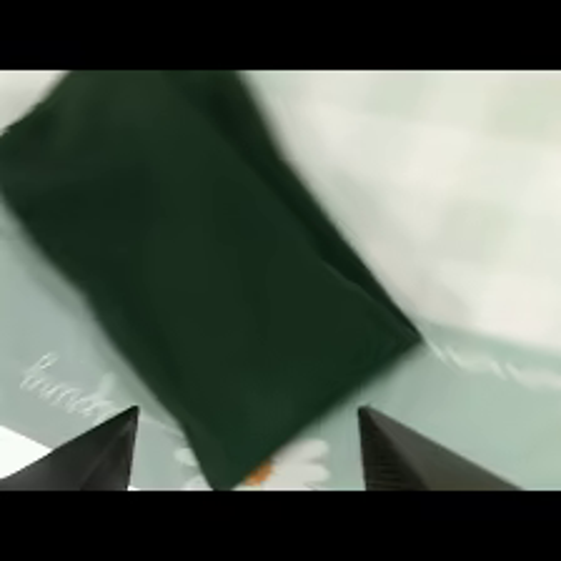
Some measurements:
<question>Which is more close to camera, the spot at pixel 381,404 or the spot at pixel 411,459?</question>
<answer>the spot at pixel 411,459</answer>
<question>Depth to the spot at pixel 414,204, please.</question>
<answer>35.9 cm</answer>
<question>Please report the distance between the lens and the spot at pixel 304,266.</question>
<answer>39.1 cm</answer>
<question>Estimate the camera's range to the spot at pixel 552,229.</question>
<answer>32.9 cm</answer>
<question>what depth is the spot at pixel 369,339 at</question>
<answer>37.8 cm</answer>
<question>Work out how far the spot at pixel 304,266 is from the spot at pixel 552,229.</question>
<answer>14.9 cm</answer>
